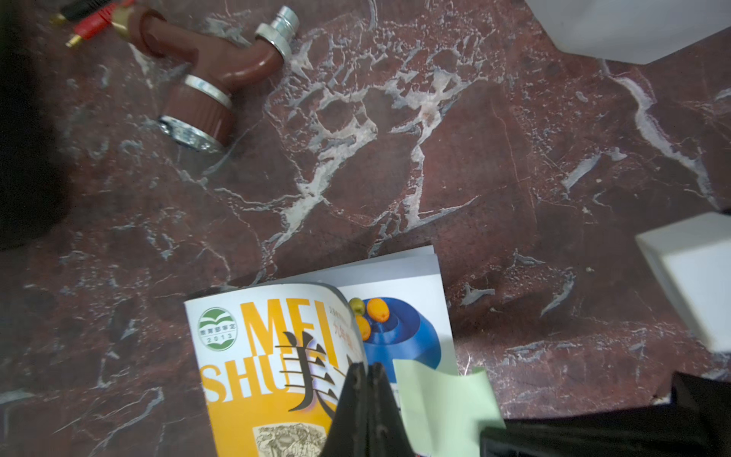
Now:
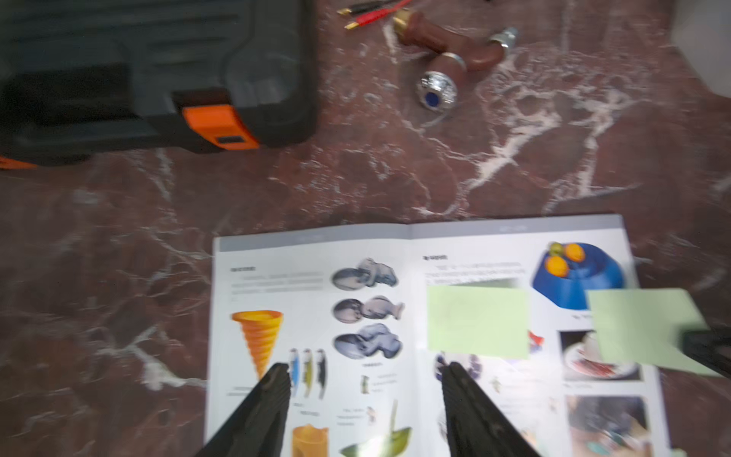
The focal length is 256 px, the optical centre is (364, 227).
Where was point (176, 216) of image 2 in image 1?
out of view
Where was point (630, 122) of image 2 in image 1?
[462, 114]
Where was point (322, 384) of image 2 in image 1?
out of view
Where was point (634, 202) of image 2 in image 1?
[472, 222]
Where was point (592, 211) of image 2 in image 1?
[424, 244]
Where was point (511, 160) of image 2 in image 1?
[321, 198]
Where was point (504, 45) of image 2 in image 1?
[272, 41]
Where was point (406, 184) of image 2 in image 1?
[198, 257]
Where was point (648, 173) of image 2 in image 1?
[486, 181]
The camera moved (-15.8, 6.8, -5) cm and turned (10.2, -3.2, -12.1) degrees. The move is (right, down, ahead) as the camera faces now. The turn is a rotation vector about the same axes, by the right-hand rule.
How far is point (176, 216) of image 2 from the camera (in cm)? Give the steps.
In image 1: out of view, so can't triangulate
Depth ≈ 24.9 cm
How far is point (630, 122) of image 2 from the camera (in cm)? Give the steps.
In image 1: (462, 114)
Lens distortion: small
Corrected for the turn = (462, 114) rotated by (-10.2, 3.2, 12.1) degrees = (489, 186)
Shift in x = 489 - 630 = -141 px
Pixels from centre = 489 - 364 = 125 px
Depth = (focal length * move right - pixels from centre * move ahead) / shift = (256 * (-15.8) - 125 * (-5)) / (-141) = (-4044.8 - (-625)) / (-141) = -3419.8 / (-141) = 24.3 cm
